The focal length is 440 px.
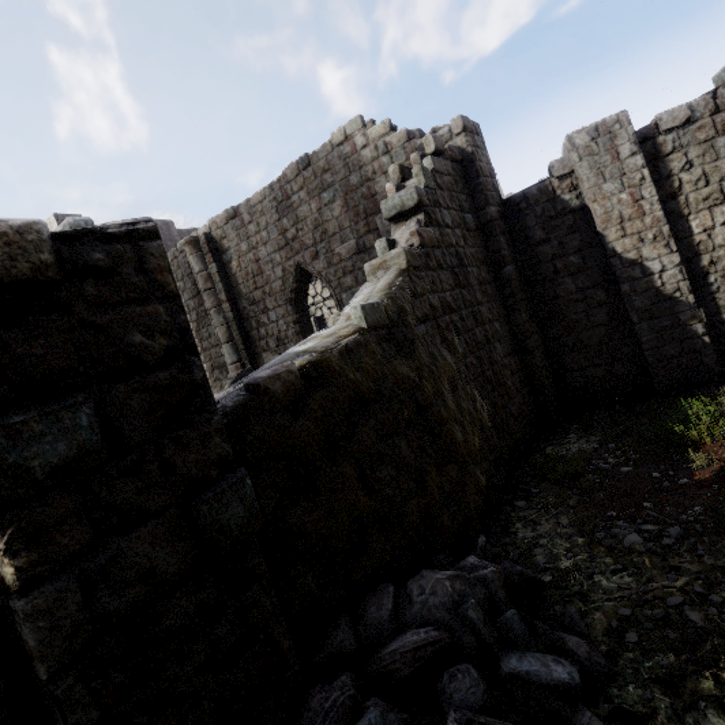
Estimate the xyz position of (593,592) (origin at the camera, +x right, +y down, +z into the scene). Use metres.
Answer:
(2.40, 2.36, 4.50)

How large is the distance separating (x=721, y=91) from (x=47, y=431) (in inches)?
507

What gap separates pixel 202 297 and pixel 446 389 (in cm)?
1219

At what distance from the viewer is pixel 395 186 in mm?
8300

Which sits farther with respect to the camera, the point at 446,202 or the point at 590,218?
the point at 590,218

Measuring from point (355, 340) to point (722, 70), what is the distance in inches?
412

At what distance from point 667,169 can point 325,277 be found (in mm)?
9092

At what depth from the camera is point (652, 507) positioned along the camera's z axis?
5581 mm

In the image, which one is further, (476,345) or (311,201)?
(311,201)

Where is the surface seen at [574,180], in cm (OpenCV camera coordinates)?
(511, -439, 1002)

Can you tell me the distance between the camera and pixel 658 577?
4.38 meters

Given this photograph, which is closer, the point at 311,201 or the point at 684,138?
the point at 684,138

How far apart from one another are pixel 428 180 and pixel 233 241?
9.02m

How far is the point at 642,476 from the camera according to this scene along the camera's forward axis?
6.46 metres

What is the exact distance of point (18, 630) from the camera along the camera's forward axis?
2.31 meters

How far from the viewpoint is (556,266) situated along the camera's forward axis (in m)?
10.5

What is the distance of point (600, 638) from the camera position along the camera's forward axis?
393 cm

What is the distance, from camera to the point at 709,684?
3.18 metres

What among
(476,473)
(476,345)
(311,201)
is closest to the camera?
(476,473)

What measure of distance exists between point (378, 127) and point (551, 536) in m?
10.2

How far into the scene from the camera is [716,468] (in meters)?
5.96

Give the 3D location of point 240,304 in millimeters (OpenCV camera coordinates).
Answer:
(-4308, -2112, 15750)

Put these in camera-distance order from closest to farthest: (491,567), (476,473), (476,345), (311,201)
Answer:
(491,567), (476,473), (476,345), (311,201)
